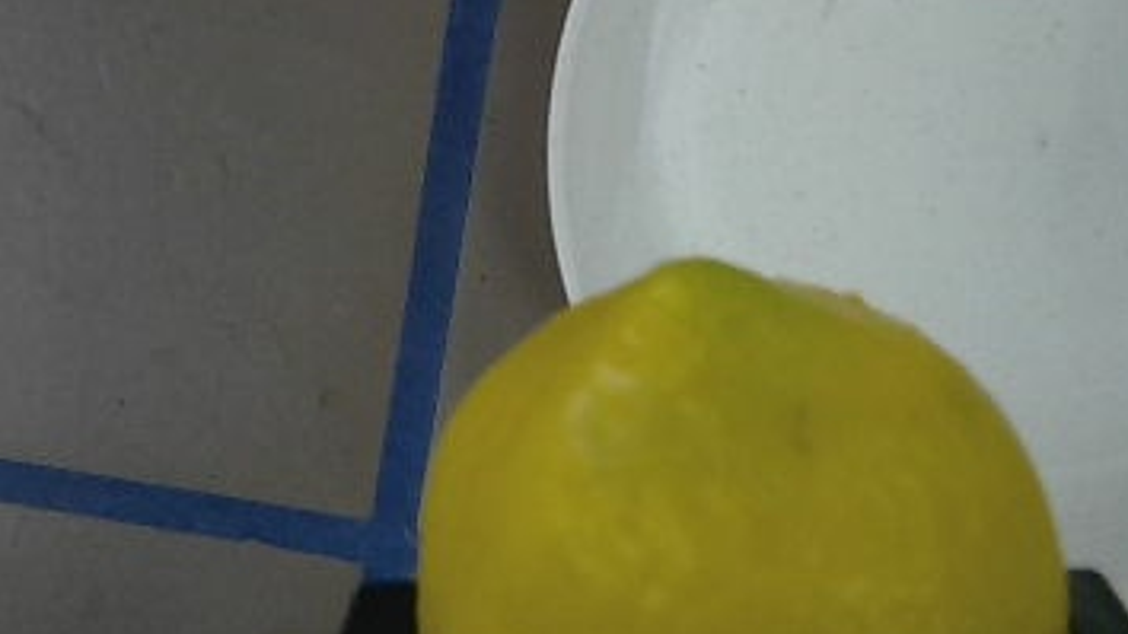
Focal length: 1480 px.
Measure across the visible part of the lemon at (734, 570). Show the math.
Physical size ≈ 5.7 cm
Opposite edges: (422, 570), (1062, 570)
Apparent size = 1062 - 422 = 640 px
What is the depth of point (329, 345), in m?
0.314
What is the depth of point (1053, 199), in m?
0.304
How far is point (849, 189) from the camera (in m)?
0.302
